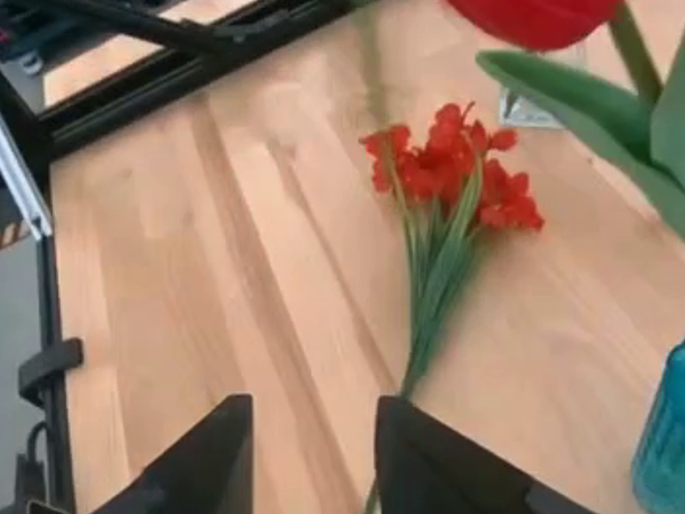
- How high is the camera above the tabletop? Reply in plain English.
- The camera is at 36.3 cm.
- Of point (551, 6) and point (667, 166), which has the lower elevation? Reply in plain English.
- Point (667, 166) is lower.
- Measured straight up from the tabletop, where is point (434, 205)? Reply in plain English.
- It's 2.4 cm up.
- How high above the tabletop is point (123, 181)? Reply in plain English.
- Its height is 0.0 cm.
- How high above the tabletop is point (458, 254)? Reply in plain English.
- Its height is 2.4 cm.
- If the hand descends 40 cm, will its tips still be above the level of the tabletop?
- no
